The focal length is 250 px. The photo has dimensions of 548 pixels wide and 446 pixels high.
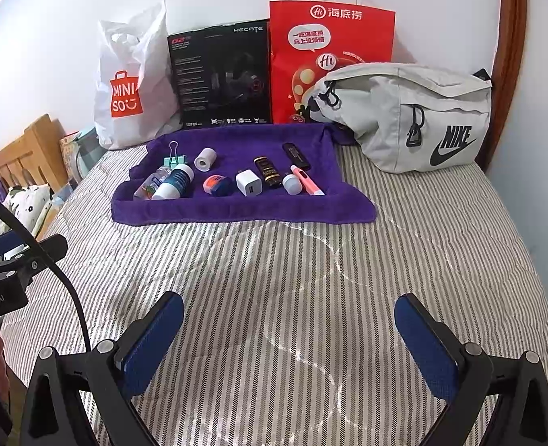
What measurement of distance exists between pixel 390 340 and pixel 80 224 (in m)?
0.502

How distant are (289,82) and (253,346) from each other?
430mm

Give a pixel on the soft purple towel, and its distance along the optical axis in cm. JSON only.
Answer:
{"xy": [244, 210], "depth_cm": 31.0}

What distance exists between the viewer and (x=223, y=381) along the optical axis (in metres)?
0.190

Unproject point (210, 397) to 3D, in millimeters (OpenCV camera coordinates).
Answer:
(-61, 157, 179)

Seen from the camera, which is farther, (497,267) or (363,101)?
(363,101)

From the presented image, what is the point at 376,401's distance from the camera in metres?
0.164

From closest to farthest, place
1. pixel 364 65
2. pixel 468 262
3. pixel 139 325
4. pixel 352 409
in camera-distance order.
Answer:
pixel 139 325 → pixel 352 409 → pixel 468 262 → pixel 364 65

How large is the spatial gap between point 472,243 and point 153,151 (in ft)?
1.827

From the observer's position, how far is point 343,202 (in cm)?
29.4

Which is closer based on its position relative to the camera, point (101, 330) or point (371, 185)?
point (101, 330)

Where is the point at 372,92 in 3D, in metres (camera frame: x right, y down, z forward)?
(0.147, -0.200, 0.319)

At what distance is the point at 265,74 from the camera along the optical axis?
42.1cm

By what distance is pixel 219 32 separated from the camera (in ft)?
1.182

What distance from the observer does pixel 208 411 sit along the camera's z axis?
0.169 meters

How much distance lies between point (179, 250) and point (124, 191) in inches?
5.76

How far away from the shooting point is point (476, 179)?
36.9 cm

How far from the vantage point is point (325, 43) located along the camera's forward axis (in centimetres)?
34.3

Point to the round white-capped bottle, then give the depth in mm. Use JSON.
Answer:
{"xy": [174, 183], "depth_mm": 335}
